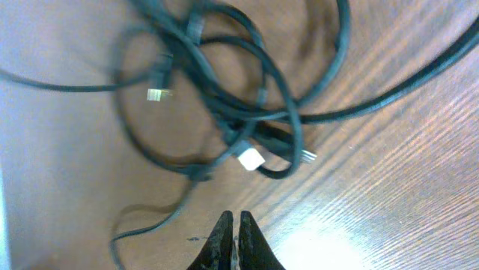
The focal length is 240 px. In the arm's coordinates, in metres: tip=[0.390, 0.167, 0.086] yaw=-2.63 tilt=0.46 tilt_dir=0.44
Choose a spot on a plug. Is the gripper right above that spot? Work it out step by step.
Plug: pixel (272, 137)
Where the gripper would land: (292, 144)
Offset right in the image ≈ -0.017 m
Offset up in the image ≈ -0.001 m
Image right, in the arm's axes = (cos(yaw), sin(yaw)) = (cos(-2.63), sin(-2.63)) = (-0.872, -0.490)
Image up, in the arm's axes = (-sin(yaw), cos(yaw)) = (0.490, -0.872)
Move = offset right · image right + offset up · image up = -0.017 · (-0.872, -0.490) + (-0.001) · (0.490, -0.872) = (0.014, 0.009) m
New position = tip + move = (0.390, 0.167) + (0.014, 0.009) = (0.404, 0.176) m
Length of the move = √(0.014² + 0.009²) = 0.017 m
Lined up (within 0.02 m)? 0.017 < 0.02, so yes
